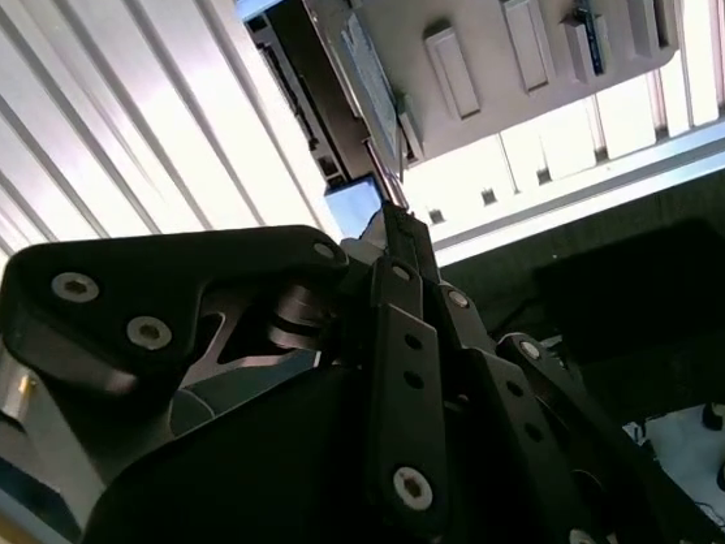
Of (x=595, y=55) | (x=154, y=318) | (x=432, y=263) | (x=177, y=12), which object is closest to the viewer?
(x=154, y=318)

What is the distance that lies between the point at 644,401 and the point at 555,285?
335 mm

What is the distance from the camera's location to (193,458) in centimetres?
6.5

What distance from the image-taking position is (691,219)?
4.058ft

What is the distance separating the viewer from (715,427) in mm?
1555

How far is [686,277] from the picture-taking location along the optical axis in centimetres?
110.7

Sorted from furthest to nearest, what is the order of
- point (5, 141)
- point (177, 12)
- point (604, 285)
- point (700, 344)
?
point (604, 285)
point (700, 344)
point (5, 141)
point (177, 12)

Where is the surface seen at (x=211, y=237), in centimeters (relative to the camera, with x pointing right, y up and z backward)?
(-3.0, 0.7, -10.3)

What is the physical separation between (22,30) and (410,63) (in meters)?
0.241

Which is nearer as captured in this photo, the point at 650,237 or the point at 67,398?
the point at 67,398

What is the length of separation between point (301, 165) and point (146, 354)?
0.299m

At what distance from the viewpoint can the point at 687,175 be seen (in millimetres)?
352

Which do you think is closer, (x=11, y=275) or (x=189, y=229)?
(x=11, y=275)

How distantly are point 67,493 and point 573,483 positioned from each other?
7.6 centimetres

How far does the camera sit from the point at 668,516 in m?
0.086

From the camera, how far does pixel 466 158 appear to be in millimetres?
352

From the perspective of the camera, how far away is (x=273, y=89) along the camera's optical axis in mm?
331

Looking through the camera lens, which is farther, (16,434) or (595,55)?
(595,55)

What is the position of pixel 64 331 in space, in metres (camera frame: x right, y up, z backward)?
(-0.041, -0.008, -0.071)

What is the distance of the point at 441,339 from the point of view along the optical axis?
0.385ft

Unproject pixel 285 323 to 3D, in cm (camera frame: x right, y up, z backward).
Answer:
(-1.7, -1.1, -11.3)

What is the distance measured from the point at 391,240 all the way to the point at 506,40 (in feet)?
0.706

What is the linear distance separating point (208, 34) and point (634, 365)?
102.5 centimetres
